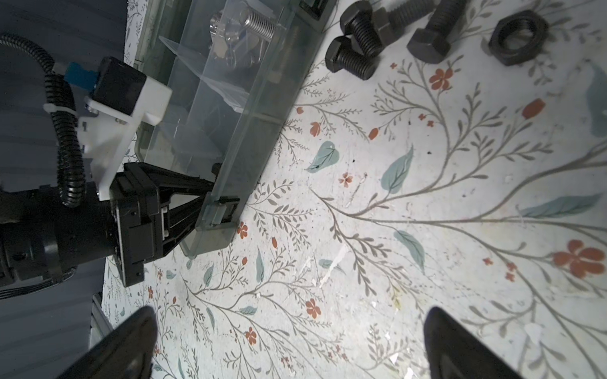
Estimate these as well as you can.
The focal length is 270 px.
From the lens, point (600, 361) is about 5.1 in away.
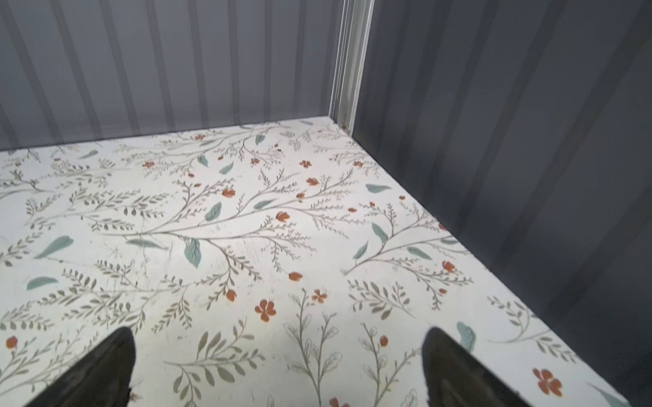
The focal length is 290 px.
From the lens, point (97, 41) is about 13.4 in away.
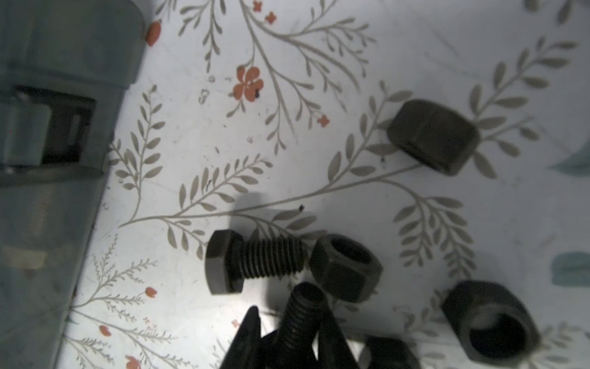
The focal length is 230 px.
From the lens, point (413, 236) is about 3.3 in away.
